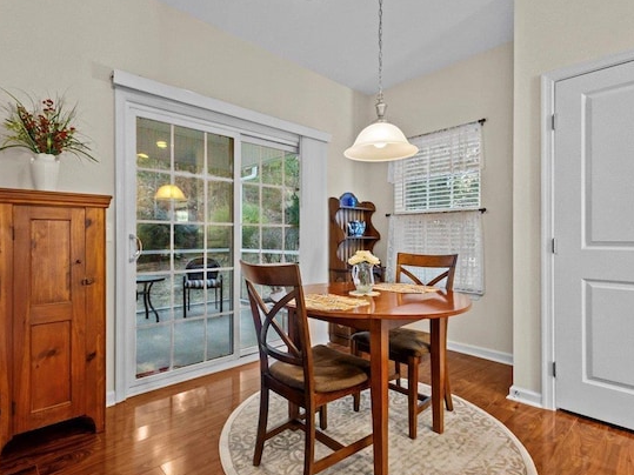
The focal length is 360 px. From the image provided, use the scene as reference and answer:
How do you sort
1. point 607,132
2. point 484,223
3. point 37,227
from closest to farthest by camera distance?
1. point 37,227
2. point 607,132
3. point 484,223

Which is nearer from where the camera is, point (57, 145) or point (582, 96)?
point (57, 145)

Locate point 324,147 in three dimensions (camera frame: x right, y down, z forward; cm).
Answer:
(7, -98, 396)

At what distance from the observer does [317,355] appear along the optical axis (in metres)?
1.92

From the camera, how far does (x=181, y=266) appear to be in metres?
2.90

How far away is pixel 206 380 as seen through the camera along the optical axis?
289cm

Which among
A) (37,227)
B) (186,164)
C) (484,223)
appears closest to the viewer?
(37,227)

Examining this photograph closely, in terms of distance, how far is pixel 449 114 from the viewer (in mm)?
3796

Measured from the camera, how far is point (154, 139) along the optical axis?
2735 mm

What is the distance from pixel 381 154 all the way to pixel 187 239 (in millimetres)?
1657

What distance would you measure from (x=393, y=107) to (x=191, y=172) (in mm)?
2534

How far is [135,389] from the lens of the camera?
258 centimetres

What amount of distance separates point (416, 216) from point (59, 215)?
3.26 m

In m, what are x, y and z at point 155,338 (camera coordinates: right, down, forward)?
(-1.25, 0.78, 2.77)

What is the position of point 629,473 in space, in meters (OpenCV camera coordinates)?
(1.49, 1.12, 1.83)

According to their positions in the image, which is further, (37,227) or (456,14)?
(456,14)

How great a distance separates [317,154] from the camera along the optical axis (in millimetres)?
3869

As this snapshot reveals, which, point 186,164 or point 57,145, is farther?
point 186,164

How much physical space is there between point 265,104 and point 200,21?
0.84m

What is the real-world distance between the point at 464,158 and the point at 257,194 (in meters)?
2.07

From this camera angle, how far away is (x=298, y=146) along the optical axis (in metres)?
3.77

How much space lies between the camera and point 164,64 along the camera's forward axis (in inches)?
107

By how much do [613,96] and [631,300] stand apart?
48.5 inches
